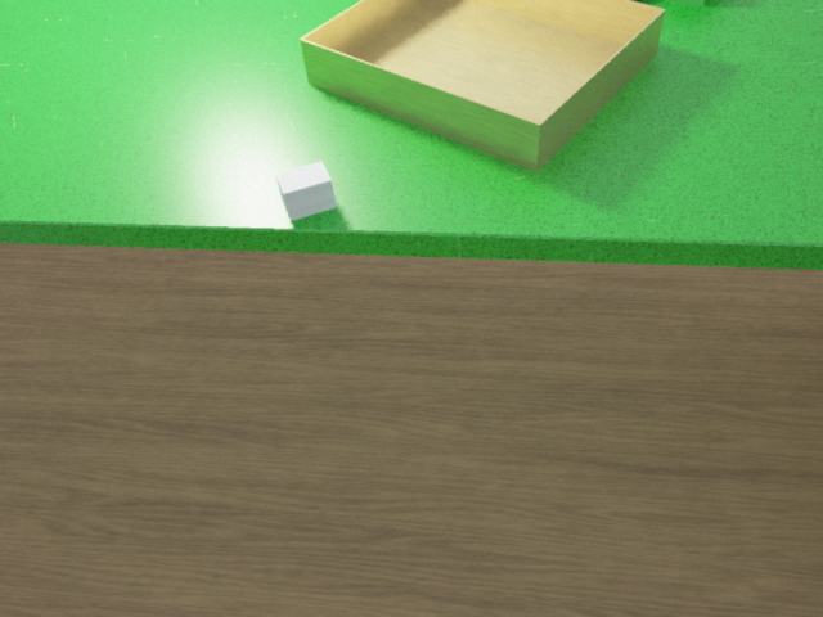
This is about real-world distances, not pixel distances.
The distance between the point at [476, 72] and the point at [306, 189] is 27.1 cm.
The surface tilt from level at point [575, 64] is 0°.
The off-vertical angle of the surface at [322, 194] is 0°.
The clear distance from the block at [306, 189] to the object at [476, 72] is 12.4 cm.
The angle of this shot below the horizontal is 48°.
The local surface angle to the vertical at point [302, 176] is 90°.
